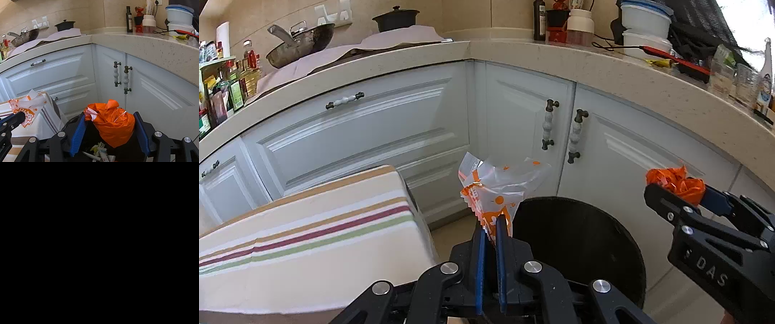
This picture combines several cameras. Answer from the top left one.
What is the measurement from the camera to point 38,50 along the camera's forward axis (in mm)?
583

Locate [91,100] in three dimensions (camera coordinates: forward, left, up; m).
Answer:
(0.903, 0.074, -0.171)

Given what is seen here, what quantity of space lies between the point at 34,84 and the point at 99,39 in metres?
0.568

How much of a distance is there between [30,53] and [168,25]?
0.883 meters

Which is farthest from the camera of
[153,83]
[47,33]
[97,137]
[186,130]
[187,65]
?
[47,33]

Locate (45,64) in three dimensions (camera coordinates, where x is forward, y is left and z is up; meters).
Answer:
(0.649, 0.380, 0.122)

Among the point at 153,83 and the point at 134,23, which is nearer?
the point at 153,83

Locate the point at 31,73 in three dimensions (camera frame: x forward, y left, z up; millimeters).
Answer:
(632, 499, 61)

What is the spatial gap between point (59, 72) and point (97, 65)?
28.4 cm

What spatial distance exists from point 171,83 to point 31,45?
2.677ft

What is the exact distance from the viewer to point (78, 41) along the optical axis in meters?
0.653

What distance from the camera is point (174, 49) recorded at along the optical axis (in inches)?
5.73

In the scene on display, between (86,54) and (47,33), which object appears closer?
(86,54)

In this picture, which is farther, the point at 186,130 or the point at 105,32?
the point at 105,32

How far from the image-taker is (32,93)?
0.397 metres

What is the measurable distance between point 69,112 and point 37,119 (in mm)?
647

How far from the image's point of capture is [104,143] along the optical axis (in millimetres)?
381

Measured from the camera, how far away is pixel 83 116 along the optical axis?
0.333ft

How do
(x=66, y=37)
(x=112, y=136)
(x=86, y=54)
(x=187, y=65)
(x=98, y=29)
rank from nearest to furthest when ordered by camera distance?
(x=112, y=136) → (x=187, y=65) → (x=66, y=37) → (x=86, y=54) → (x=98, y=29)

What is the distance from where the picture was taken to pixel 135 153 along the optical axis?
26.2cm

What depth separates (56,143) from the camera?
0.061 metres

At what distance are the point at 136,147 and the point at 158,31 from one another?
2.569ft

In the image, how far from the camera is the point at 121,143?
92mm
